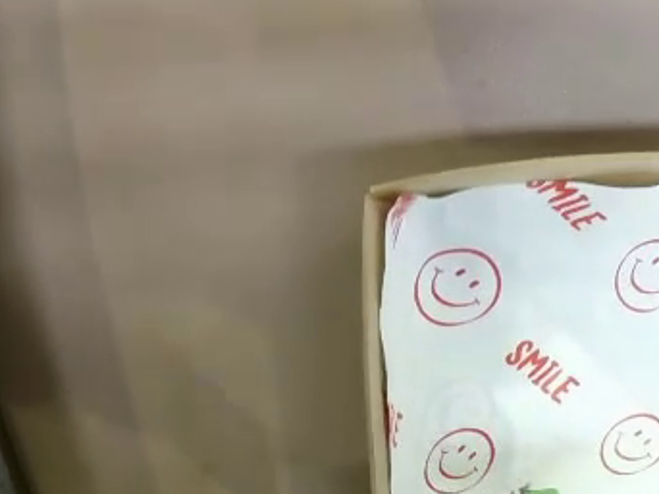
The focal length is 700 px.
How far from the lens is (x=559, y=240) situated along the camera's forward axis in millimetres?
140

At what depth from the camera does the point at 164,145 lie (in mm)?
141

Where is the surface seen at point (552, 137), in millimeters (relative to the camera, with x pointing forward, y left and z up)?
(138, -45, 23)

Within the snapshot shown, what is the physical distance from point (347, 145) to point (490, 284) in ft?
0.137

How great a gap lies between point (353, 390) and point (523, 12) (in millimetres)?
89

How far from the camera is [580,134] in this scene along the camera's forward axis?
0.449 feet

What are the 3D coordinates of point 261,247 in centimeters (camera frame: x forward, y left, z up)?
(14.6, 1.4, 0.0)

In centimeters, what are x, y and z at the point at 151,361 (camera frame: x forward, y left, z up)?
(15.3, 4.1, -2.5)

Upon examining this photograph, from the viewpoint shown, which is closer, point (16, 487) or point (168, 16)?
point (168, 16)

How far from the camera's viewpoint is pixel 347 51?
0.442ft

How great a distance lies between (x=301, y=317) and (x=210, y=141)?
42mm

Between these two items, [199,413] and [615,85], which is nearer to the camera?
[615,85]

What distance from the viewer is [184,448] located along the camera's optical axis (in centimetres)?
15.9

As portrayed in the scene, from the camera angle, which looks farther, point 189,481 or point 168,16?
point 189,481

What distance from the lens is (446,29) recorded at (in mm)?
133

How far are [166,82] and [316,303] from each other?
56mm

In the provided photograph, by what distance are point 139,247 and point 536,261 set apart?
0.277 feet

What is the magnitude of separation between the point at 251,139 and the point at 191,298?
0.037m

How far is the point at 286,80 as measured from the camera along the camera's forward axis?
0.137m

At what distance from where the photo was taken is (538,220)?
138mm

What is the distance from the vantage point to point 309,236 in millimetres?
145
